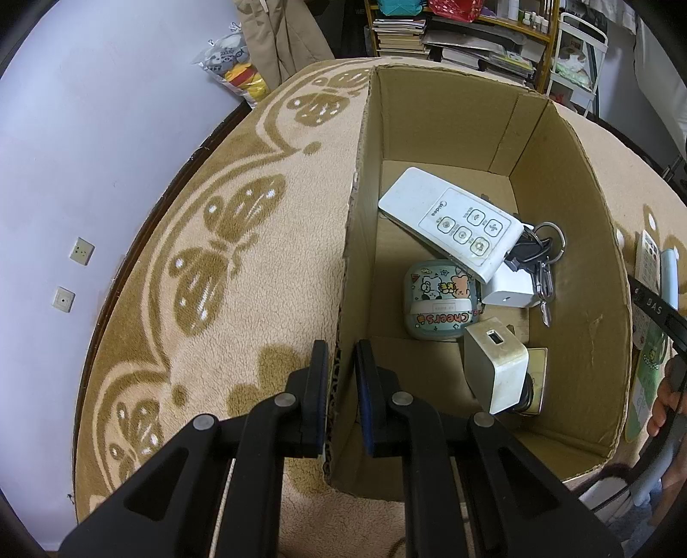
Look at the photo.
- need distance point (505, 311) to point (430, 143)
In centimetres, please.
- Best guess: 15.7 centimetres.
- need distance point (307, 75) to point (310, 134)
In centimetres, please.
- Best guess: 22.0 centimetres.
- need distance point (210, 275) to point (296, 294)
In centimetres, please.
- Best guess: 10.5 centimetres.
- Checking: how far is point (307, 75) from my camera right now (centimetres)?
- Maybe 38.8 centimetres.
